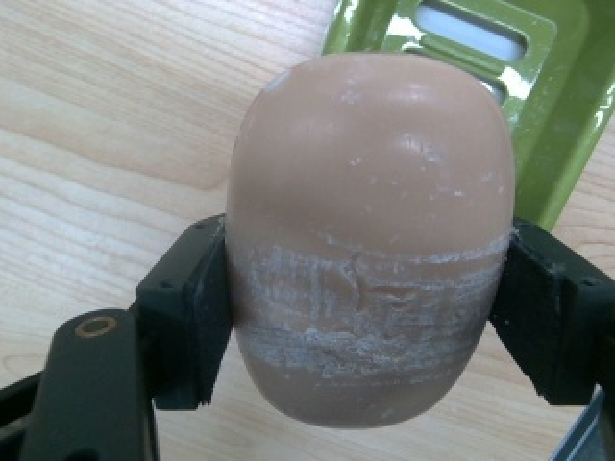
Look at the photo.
Prompt: At what distance from the camera does point (231, 114) appear?
Response: Approx. 16.1cm.

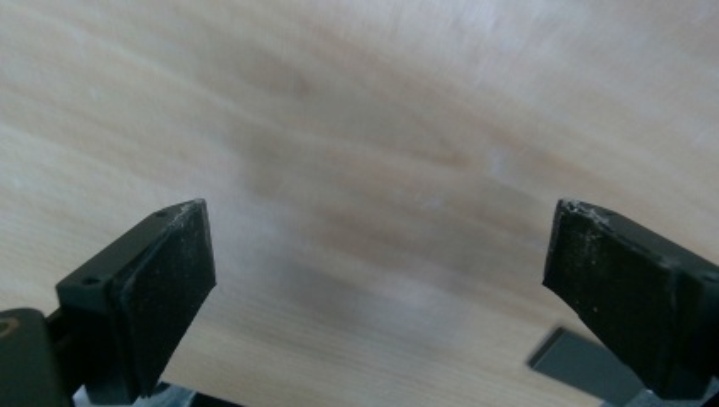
Prompt: At what distance from the camera does point (377, 190) appear?
Response: Approx. 11.6cm.

